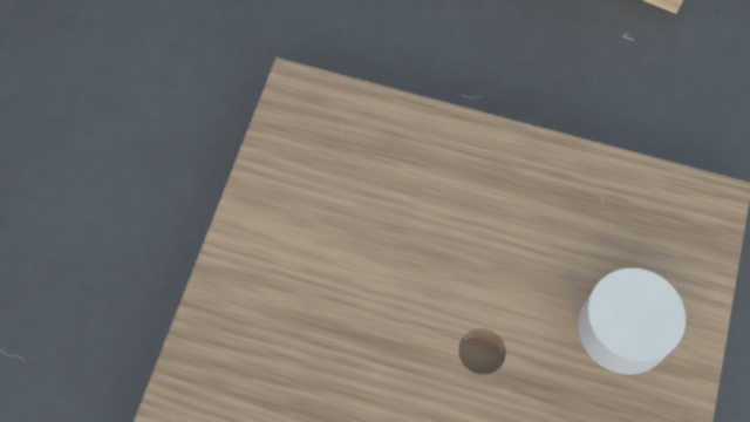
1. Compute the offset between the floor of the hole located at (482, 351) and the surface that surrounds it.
1 centimetre
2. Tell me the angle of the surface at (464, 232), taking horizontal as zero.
0 degrees
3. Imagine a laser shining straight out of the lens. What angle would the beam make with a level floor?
67 degrees
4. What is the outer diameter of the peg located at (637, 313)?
3 centimetres
